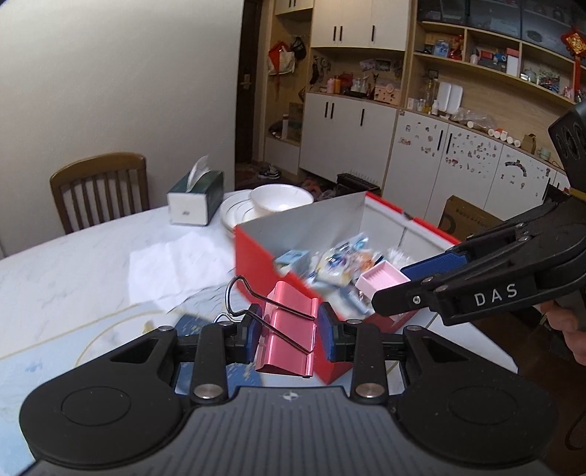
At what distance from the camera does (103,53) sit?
0.708m

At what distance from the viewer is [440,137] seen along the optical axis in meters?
1.608

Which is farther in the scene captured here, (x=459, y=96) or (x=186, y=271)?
(x=459, y=96)

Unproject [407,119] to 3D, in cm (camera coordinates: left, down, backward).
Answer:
(-83.2, -86.4, -175.6)

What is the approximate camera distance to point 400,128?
5.971 ft

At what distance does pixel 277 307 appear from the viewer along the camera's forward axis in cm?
14.9

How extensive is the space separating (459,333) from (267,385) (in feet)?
0.987

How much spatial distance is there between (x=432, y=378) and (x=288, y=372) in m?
0.091

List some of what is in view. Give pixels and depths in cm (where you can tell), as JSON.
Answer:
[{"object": "large binder clip", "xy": [287, 330], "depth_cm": 14.4}, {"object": "red cardboard box", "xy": [256, 260], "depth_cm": 33.2}, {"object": "wire handles", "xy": [237, 297]}, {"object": "table", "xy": [72, 263], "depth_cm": 39.8}, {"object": "small pink ribbed tray", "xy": [381, 278], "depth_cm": 20.3}]

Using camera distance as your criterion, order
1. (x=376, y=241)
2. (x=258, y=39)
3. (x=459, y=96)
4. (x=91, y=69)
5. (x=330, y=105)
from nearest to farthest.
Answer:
(x=376, y=241), (x=91, y=69), (x=459, y=96), (x=330, y=105), (x=258, y=39)

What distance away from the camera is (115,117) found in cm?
89.5

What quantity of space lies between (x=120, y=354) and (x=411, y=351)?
94 millimetres

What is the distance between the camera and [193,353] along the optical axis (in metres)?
0.088

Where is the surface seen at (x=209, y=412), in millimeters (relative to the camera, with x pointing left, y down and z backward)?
(18, 38, -49)

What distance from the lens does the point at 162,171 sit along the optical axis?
1.166m

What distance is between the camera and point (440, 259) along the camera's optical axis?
0.191m

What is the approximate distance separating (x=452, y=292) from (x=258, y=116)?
10.664 ft

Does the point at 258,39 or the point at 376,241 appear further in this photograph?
the point at 258,39
